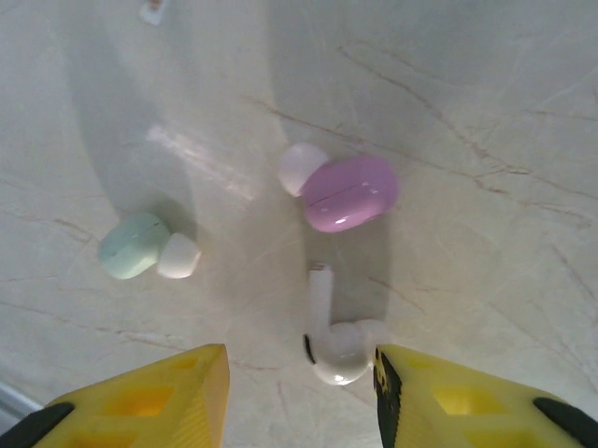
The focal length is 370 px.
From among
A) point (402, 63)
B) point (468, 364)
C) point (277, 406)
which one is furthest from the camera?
point (277, 406)

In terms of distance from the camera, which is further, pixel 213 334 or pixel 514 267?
pixel 213 334

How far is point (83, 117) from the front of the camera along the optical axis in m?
0.099

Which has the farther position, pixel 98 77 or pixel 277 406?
pixel 277 406

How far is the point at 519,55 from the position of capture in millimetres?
72

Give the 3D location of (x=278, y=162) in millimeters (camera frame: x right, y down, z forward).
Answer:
(-4, -15, 91)

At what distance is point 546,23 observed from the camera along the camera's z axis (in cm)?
6.9

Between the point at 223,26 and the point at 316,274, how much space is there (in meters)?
0.065

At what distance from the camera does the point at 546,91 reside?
73 mm

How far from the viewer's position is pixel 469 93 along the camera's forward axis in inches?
3.00

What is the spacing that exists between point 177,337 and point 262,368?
0.098ft

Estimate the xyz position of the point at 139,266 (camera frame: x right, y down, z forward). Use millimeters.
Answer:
(-42, 11, 98)

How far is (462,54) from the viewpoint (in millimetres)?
74

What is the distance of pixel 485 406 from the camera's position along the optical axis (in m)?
0.067

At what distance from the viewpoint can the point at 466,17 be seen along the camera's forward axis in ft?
0.235

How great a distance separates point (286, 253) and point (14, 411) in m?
0.154
